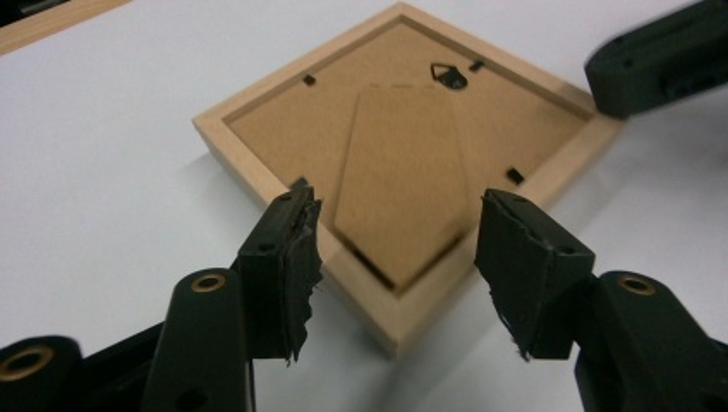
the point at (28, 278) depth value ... 152 mm
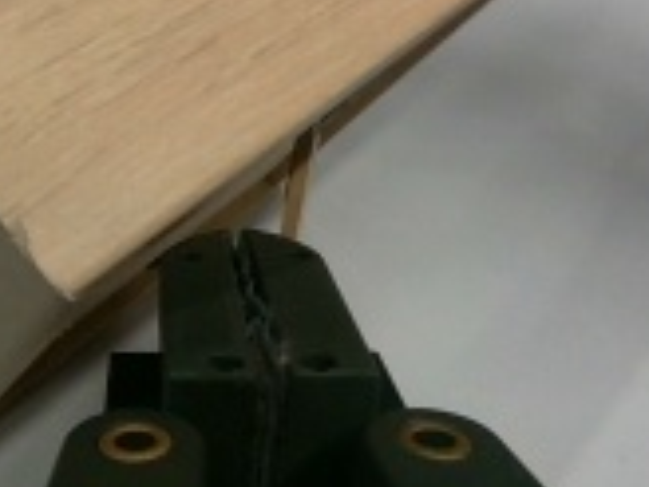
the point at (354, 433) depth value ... 79 mm
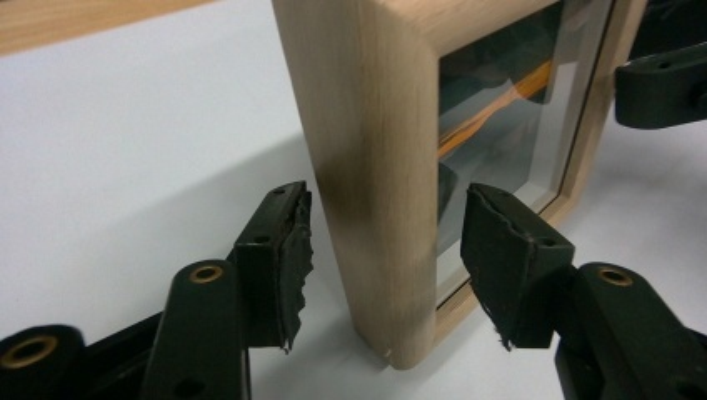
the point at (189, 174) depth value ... 173 mm
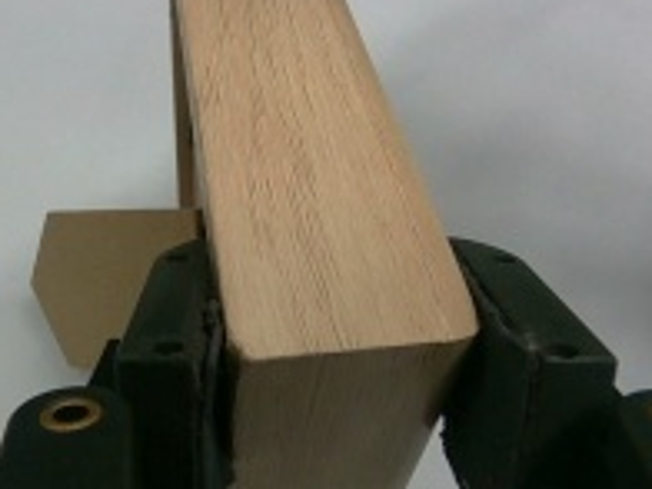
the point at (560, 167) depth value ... 294 mm
